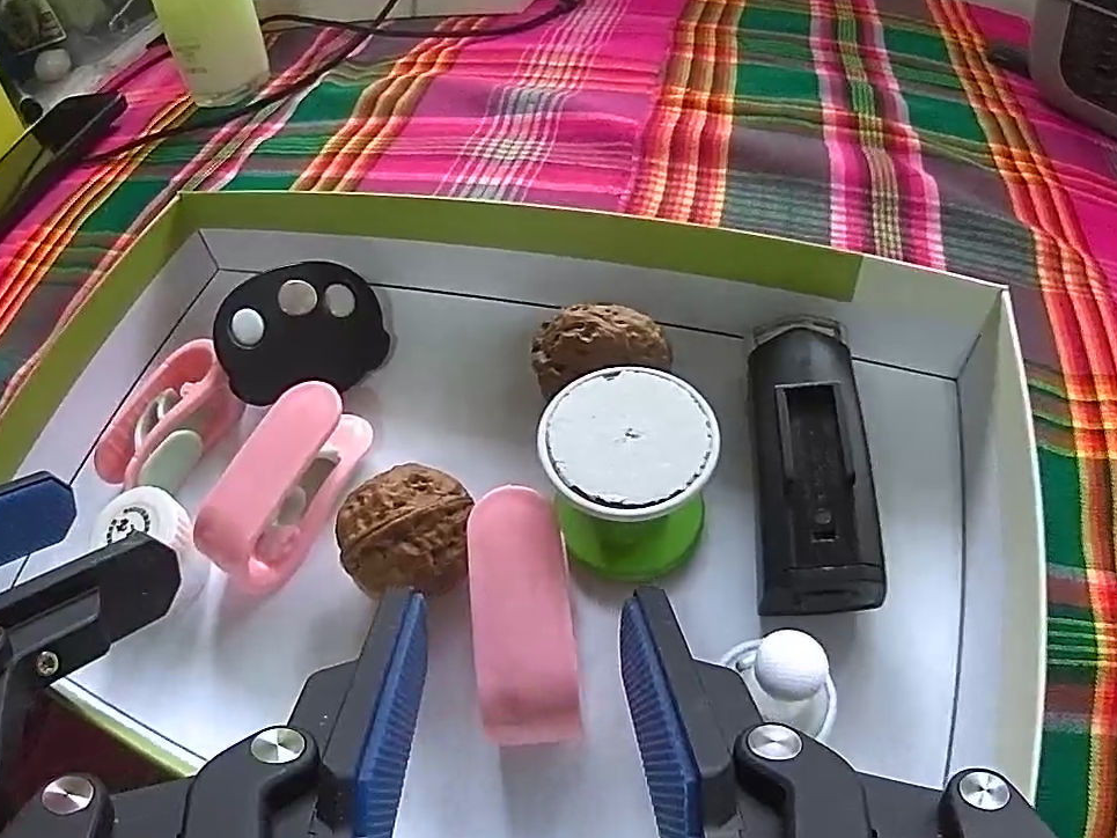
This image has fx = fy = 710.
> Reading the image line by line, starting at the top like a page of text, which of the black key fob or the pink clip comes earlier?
The black key fob
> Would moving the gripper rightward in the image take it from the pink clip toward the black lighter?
Yes
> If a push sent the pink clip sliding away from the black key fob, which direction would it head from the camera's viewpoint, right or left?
Right
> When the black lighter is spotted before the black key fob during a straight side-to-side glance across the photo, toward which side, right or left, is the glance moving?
Left
